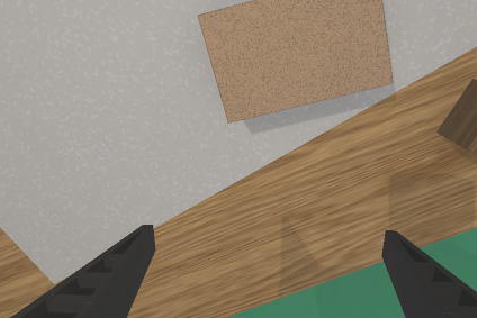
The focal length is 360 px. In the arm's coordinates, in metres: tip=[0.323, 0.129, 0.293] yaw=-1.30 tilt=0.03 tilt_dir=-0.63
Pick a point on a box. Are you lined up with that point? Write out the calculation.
Box: at (299, 46)
Going straight down, the gripper lands at: (264, 113)
Error right in the image: about 0.022 m
Error up in the image: about 0.057 m
Image right, in the arm's axes = (cos(yaw), sin(yaw)) = (cos(-1.30), sin(-1.30)) = (0.267, -0.964)
Image up, in the arm's axes = (-sin(yaw), cos(yaw)) = (0.964, 0.267)
Move = error right * image right + error up * image up = 0.022 * (0.267, -0.964) + 0.057 * (0.964, 0.267) = (0.061, -0.006) m
Goal = tip + move = (0.323, 0.129) + (0.061, -0.006) = (0.384, 0.123) m
Distance to move = sqrt(0.061^2 + (-0.006)^2) = 0.061 m
Lined up (within 0.02 m)? 0.061 >= 0.02, so no
